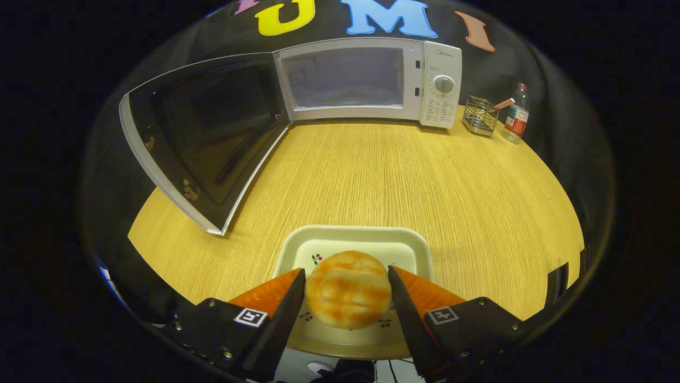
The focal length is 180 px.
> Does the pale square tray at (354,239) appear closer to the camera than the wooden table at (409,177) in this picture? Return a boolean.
True
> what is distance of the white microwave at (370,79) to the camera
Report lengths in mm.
323 millimeters.
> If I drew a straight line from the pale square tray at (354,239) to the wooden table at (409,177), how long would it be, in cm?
14 centimeters.
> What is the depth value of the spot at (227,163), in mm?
220 millimeters.
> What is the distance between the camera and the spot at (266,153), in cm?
31 centimeters.
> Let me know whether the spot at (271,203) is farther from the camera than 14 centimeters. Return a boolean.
True
